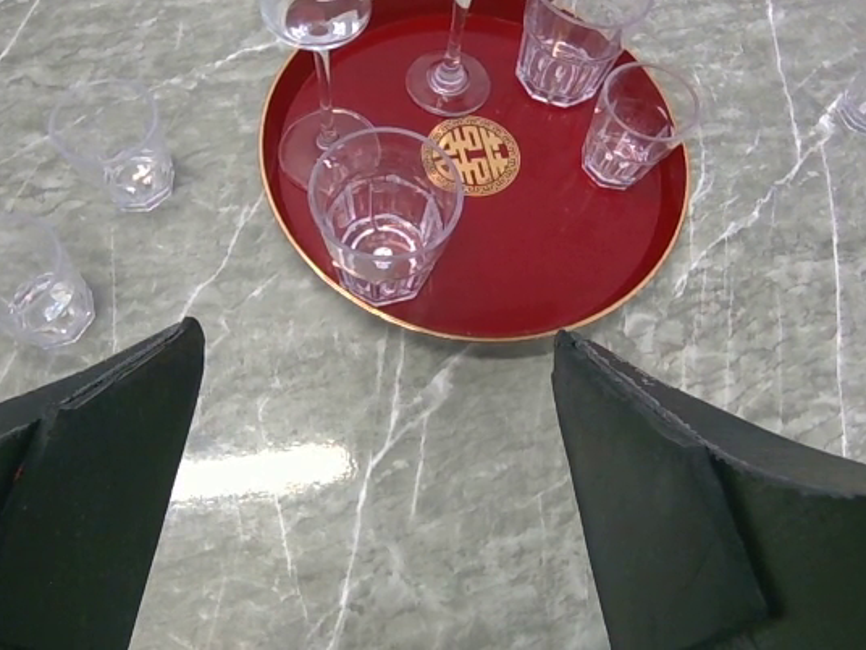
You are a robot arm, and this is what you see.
(1) In this shot, which object is farther from the gripper's fingertips, the tray at (550, 249) or the short tumbler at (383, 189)?
A: the tray
B: the short tumbler
Solution: A
(2) How should the gripper move laterally to back off from the gold emblem: to the right or to the left?
A: left
B: right
Solution: A
(3) Would advancing the gripper 40 cm along its pointing direction carry the fingertips beyond the point level with the gold emblem?
A: No
B: Yes
Solution: B
(4) Toward the gold emblem, does the tray at (550, 249) need to move up or down in the image?
A: down
B: up
Solution: B
